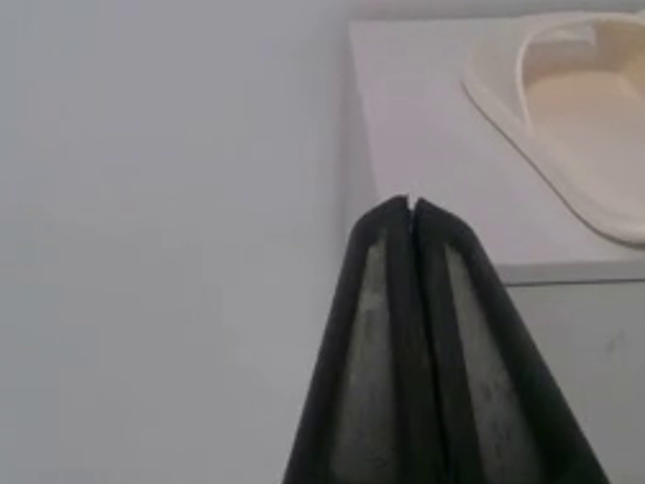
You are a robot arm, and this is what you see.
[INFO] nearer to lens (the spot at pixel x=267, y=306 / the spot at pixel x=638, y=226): spot at pixel x=638, y=226
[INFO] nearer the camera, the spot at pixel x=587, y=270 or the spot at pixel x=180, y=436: spot at pixel x=587, y=270
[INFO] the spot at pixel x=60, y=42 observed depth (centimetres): 53
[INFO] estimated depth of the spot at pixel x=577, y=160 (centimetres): 34
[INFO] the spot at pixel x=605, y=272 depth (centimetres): 31
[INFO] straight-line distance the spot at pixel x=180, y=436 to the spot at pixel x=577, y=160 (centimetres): 48
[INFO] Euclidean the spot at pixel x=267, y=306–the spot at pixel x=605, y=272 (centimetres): 37
